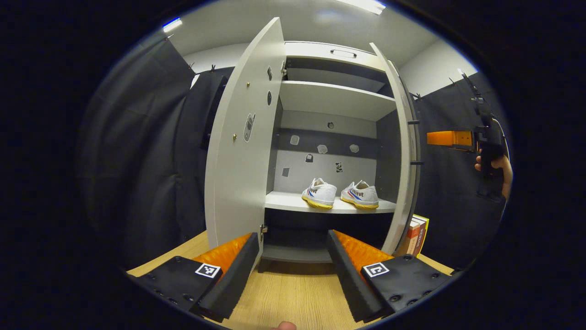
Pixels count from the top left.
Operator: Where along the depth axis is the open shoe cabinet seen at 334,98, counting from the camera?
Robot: 0.514 meters.
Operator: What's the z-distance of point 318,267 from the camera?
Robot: 0.458 meters.
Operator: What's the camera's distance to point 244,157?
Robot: 0.230 meters.
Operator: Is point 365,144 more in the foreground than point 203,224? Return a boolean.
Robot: True
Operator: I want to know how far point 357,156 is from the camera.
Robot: 0.679 meters.
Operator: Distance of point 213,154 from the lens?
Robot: 0.146 meters.
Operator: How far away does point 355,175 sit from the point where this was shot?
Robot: 0.684 meters.
